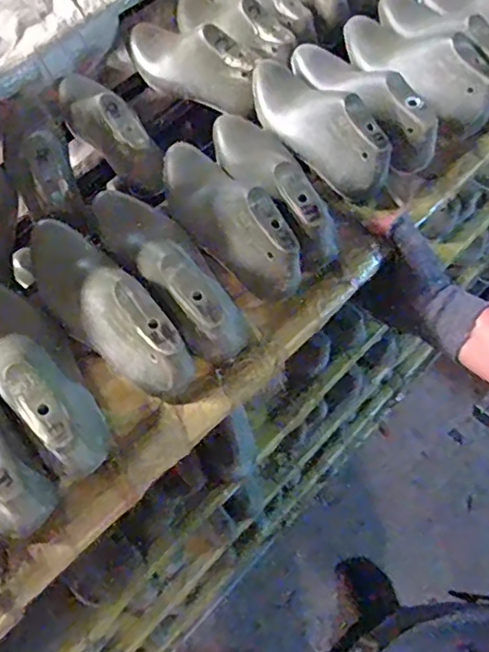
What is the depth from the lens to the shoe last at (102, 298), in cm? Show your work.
Opposite edges: (30, 240), (196, 379)
Real span across the view ≈ 20.3 cm
Span in the image = √((196 - 30)² + (379 - 240)²) = 217 px
Focal length ≈ 590 px
Depth = focal length × real span / span in the image = 590 × 20.3 / 217 = 55.2 cm
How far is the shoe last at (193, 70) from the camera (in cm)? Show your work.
Opposite edges: (129, 41), (250, 78)
Real span across the view ≈ 18.0 cm
Span in the image = √((250 - 129)² + (78 - 41)²) = 127 px
Depth = focal length × real span / span in the image = 590 × 18.0 / 127 = 83.6 cm
